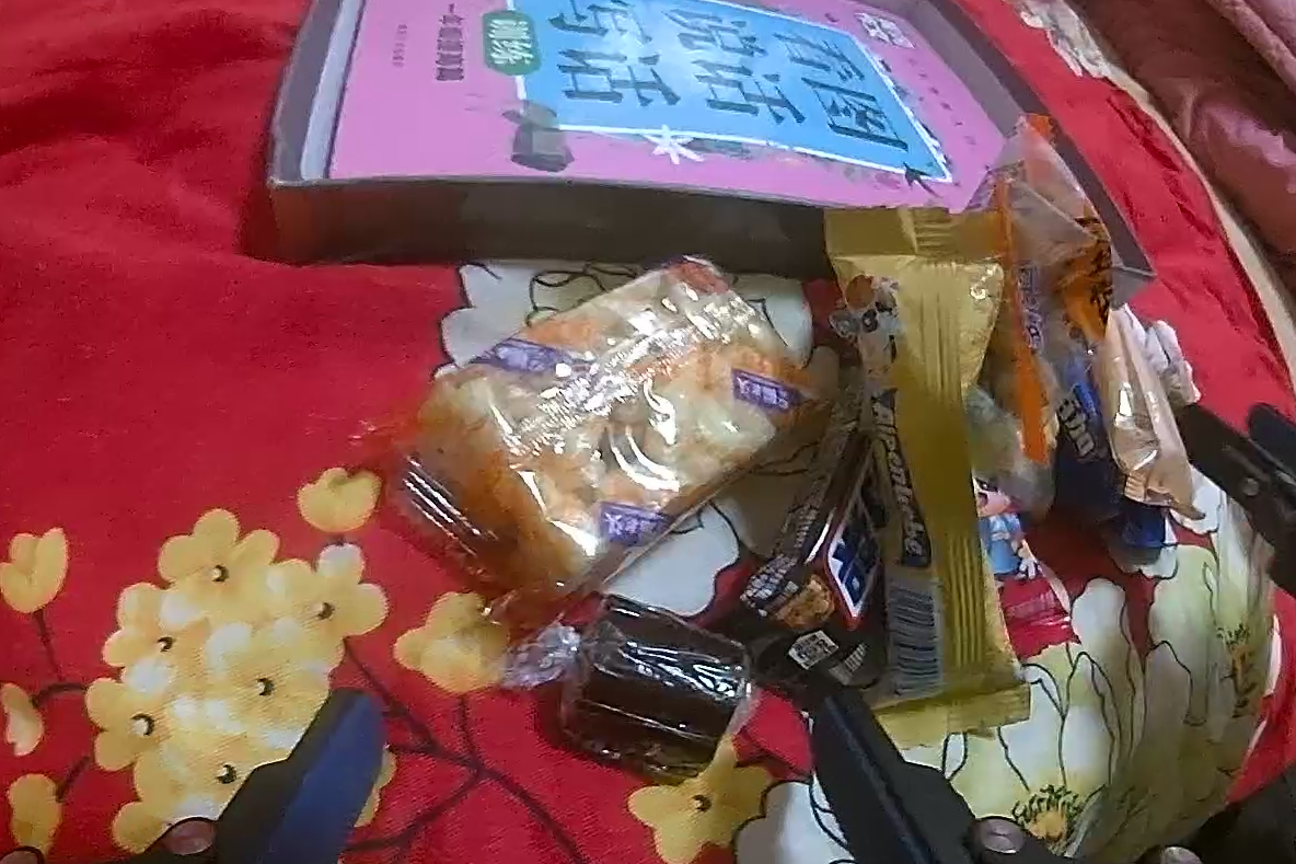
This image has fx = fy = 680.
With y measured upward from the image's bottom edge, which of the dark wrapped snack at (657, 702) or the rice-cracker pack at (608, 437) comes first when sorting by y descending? the rice-cracker pack
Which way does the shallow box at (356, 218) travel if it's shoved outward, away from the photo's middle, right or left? left
